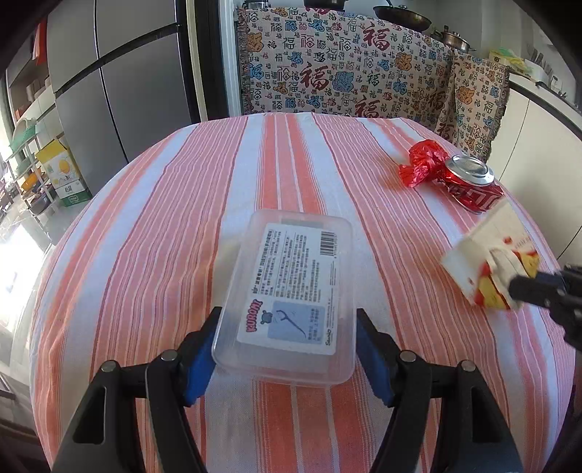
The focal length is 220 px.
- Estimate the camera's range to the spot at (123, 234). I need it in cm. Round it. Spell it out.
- fifteen centimetres
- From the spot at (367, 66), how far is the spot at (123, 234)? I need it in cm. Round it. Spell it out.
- ninety-nine centimetres
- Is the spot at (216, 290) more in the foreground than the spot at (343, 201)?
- yep
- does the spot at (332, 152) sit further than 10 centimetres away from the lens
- yep
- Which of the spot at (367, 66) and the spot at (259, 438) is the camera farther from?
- the spot at (367, 66)
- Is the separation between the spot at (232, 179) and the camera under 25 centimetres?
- yep
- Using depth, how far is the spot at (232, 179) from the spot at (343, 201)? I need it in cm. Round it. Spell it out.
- ten centimetres
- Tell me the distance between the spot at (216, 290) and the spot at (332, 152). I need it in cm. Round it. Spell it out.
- nineteen centimetres
